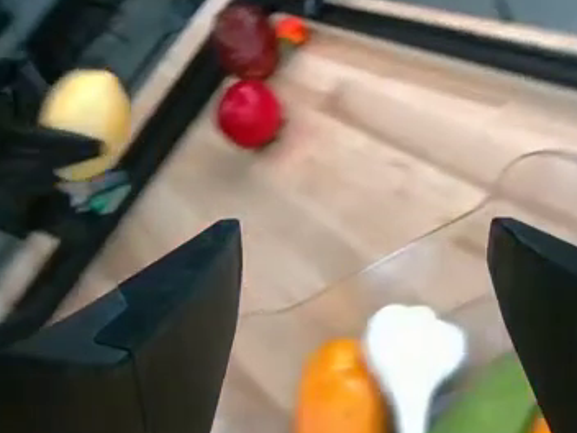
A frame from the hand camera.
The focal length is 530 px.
Operator: Estimate the true distance between the tomato located at (x=249, y=113) and the dark red apple located at (x=245, y=40). I need it in millimeters. Reply in plain English.
Robot: The actual distance between the tomato located at (x=249, y=113) and the dark red apple located at (x=245, y=40) is close to 107mm.
Operator: Find the true width of the tomato located at (x=249, y=113). I need it in millimeters. Reply in plain English.
Robot: A gripper closing on the tomato located at (x=249, y=113) needs an opening of about 70mm.
Operator: Tell me the distance between the camera and the tomato located at (x=249, y=113). I need it in millimeters. Reply in plain English.
Robot: From the look of it, the tomato located at (x=249, y=113) is 536mm from the camera.
